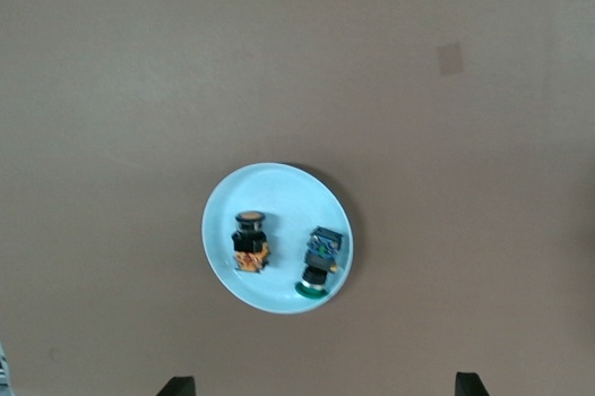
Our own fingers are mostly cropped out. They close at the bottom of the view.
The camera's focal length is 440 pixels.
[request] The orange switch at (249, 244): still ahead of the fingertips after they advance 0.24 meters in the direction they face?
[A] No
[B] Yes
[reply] B
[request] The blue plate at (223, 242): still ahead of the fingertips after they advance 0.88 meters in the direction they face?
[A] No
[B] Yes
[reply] A
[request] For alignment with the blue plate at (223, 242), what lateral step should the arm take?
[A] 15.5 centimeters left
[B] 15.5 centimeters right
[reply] A
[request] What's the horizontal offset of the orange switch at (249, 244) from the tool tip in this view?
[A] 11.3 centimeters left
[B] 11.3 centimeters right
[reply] A
